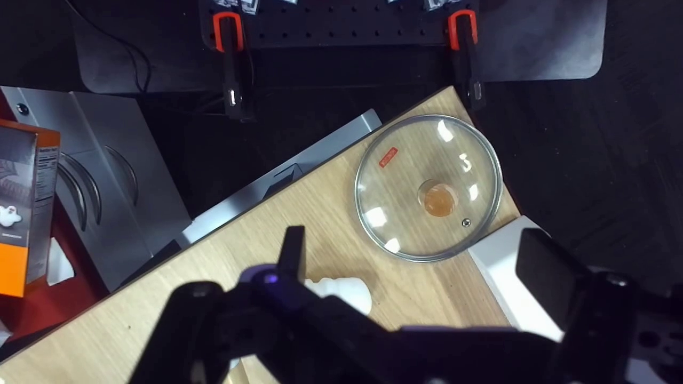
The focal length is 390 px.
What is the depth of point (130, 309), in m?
0.473
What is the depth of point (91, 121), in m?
0.861
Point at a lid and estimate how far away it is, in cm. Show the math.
Location: (405, 186)
Opposite edges: (374, 241), (481, 134)
Size in pixels = √((481 - 374)² + (241 - 134)²) = 151 px
Actual size ≈ 17.8 cm
Distance = focal length × actual size / size in pixels = 390 × 17.8 / 151 = 46.0 cm
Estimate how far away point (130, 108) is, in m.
1.080
